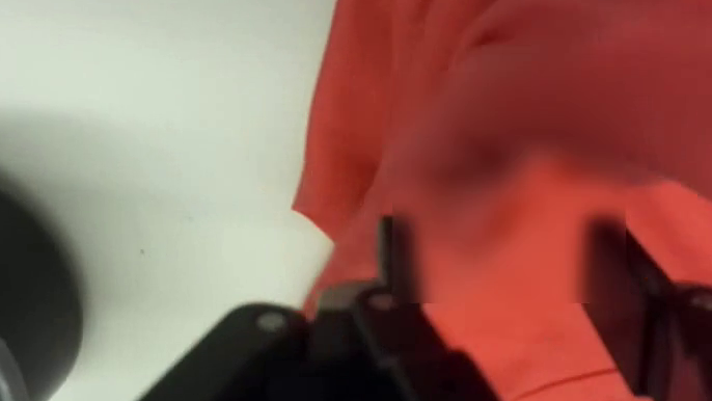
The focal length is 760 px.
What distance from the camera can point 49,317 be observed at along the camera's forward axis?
11.25 inches

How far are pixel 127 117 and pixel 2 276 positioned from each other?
2.81 inches

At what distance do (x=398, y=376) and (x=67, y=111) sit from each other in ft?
0.742

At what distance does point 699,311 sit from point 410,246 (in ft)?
0.172

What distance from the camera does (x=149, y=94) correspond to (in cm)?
27.8

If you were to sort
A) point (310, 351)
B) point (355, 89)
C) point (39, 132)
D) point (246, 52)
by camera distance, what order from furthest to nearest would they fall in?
point (39, 132), point (246, 52), point (355, 89), point (310, 351)

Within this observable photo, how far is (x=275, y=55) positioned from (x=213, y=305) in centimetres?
10.9

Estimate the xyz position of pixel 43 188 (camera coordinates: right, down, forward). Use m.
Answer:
(-0.125, -0.005, 0.302)

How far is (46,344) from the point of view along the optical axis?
0.283 m

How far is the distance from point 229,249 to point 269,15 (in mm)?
95

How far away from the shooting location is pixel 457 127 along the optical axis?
0.154 metres

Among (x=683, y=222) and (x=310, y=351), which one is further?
(x=683, y=222)

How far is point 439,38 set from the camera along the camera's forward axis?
0.701 ft

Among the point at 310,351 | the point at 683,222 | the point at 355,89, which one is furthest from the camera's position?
the point at 355,89

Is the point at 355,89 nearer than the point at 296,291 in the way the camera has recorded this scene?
Yes

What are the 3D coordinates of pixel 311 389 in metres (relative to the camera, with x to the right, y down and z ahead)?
(-0.007, 0.029, 0.119)

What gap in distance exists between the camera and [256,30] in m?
0.262

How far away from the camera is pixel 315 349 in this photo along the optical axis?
12.2cm

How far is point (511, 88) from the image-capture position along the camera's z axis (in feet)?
0.497

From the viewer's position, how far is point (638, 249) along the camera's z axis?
0.147 meters

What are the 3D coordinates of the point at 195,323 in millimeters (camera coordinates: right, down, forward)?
(-67, 51, 317)

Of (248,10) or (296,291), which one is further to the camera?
(296,291)

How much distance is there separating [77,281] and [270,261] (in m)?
0.085
